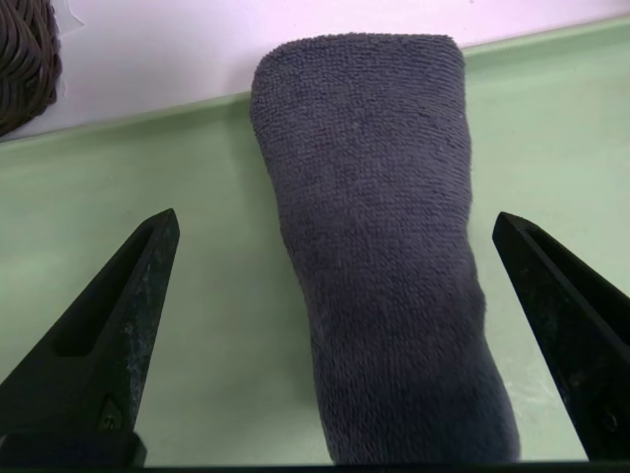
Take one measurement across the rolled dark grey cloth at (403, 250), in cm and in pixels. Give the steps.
True size ≈ 4.7 cm
Edges: (293, 267), (469, 241)
Apparent size = sqrt((469 - 293)^2 + (267 - 241)^2) = 178 px
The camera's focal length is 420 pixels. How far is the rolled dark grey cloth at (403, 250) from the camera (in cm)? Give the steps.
Depth = focal length * true size / apparent size = 420 * 4.7 / 178 = 11.1 cm
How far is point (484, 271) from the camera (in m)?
0.147
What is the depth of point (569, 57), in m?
0.147
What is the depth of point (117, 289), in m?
0.091
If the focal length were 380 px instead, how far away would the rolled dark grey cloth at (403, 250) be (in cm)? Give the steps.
Depth = focal length * true size / apparent size = 380 * 4.7 / 178 = 10.0 cm
